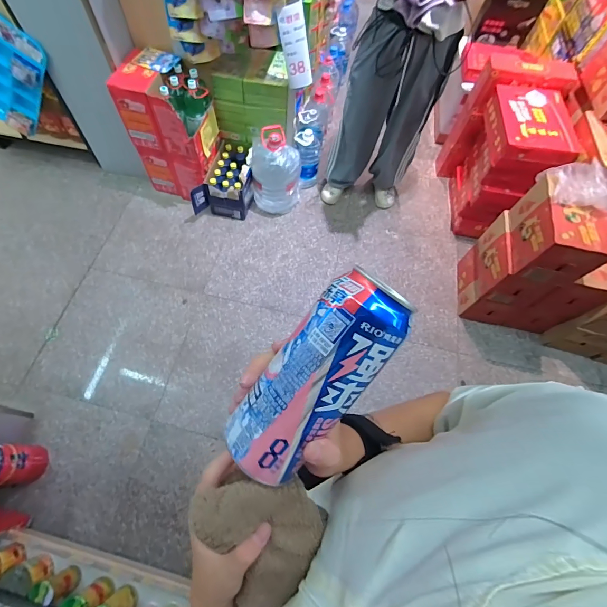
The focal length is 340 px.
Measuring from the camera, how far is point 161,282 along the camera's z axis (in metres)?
1.672

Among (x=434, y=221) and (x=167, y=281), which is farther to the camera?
(x=434, y=221)

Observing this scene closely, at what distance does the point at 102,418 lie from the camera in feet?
4.670

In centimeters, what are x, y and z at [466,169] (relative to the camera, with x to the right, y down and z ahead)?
(95.4, -80.3, 204.5)

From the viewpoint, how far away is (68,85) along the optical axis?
5.001 ft

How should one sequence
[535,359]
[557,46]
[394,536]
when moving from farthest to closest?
1. [557,46]
2. [535,359]
3. [394,536]

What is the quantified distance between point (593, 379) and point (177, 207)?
226.4 centimetres

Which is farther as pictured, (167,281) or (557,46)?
(557,46)

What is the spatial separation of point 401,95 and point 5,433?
6.737 feet

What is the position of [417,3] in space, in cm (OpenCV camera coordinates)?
(32.9, -88.2, 96.3)

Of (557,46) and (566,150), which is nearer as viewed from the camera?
(566,150)

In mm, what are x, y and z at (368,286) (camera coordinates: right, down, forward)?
(40, -12, 222)

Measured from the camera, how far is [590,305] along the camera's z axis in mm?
1434

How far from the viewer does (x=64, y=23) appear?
136.8 cm

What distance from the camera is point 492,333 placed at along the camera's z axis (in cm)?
175.3

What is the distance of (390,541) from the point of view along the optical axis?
23.1 centimetres

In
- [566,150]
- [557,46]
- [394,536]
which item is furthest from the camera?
[557,46]

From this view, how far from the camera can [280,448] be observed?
24.3 cm

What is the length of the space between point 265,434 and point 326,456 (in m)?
0.045

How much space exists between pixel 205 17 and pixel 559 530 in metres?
1.706

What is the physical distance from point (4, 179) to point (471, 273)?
270.1 centimetres

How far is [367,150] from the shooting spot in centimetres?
172.4

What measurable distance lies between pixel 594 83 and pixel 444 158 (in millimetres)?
750
